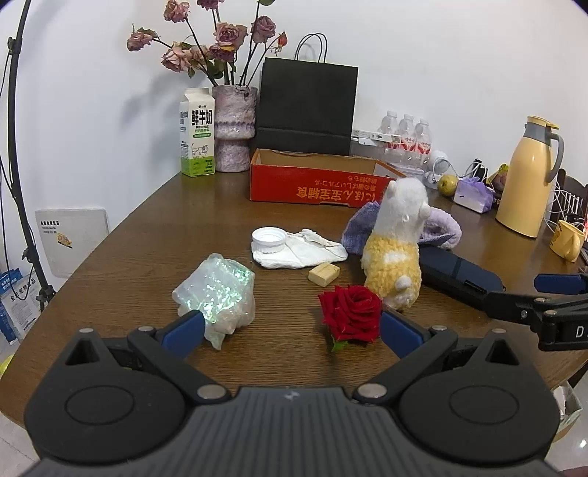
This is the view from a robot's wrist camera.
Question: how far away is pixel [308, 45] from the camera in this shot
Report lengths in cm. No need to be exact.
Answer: 66cm.

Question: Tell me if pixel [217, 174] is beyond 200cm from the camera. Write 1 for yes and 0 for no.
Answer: 0

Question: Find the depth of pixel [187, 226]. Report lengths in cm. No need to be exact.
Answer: 39cm.

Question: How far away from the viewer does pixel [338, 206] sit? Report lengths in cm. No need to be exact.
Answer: 53cm.

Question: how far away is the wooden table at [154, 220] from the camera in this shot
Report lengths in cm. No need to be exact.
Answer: 40cm.

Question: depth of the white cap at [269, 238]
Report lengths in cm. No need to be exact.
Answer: 32cm.

